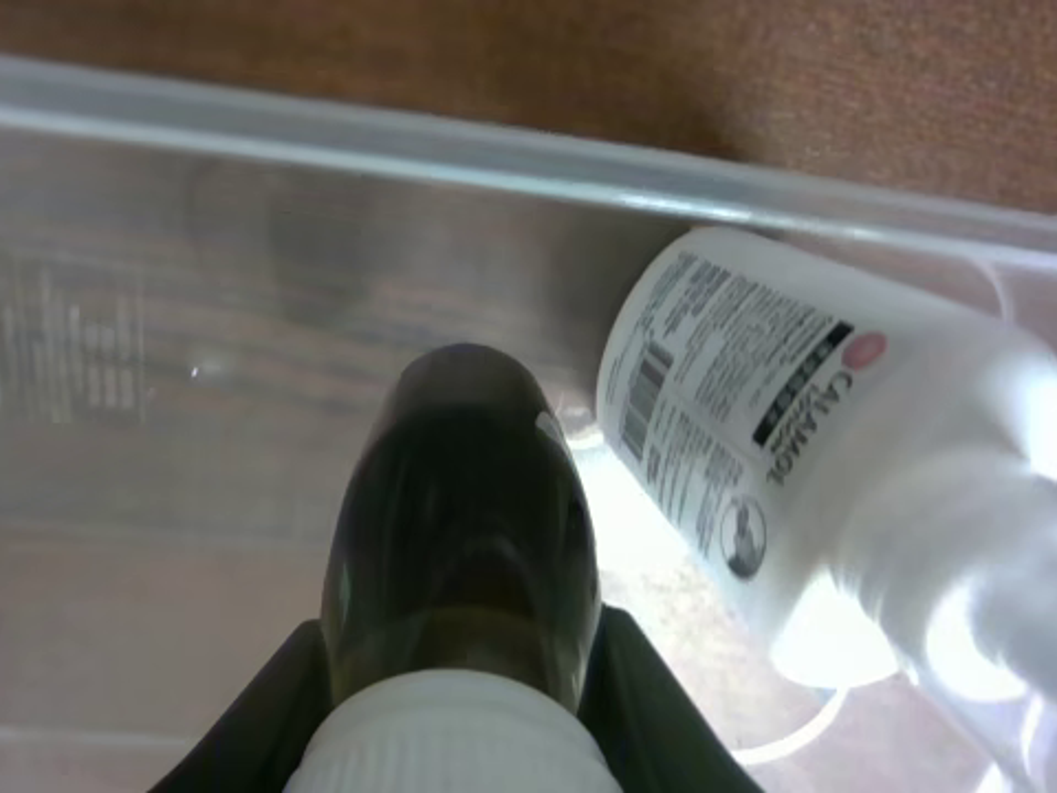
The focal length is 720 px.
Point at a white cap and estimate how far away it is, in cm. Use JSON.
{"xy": [459, 730], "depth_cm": 6.2}
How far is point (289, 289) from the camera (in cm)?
18.5
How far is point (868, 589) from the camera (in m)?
0.095
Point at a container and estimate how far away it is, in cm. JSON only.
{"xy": [227, 243], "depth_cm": 17.9}
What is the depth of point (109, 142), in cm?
16.8
